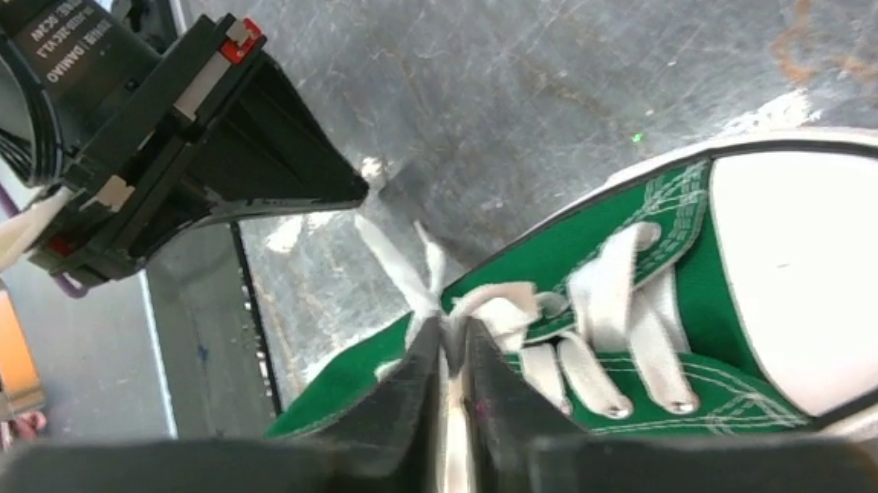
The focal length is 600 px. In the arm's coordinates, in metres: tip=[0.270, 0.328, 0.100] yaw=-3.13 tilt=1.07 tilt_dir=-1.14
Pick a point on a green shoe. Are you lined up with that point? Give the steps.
Green shoe: at (756, 286)
Spot straight below the gripper: (472, 331)
Gap right in the picture ≈ 0.061 m
Gap up in the picture ≈ 0.011 m
Picture right, in the arm's axes = (cos(yaw), sin(yaw)) = (cos(-3.13), sin(-3.13)) = (-1.000, -0.012)
Picture up, in the arm's axes = (-sin(yaw), cos(yaw)) = (0.012, -1.000)
Move = gap right × picture right + gap up × picture up = 0.061 × (-1.000, -0.012) + 0.011 × (0.012, -1.000) = (-0.061, -0.012) m
Target = tip + move = (0.270, 0.328) + (-0.061, -0.012) = (0.209, 0.316) m
Length of the move = √((-0.061)² + (-0.012)²) = 0.062 m
Lined up (within 0.02 m)? 0.062 ≥ 0.02, so no
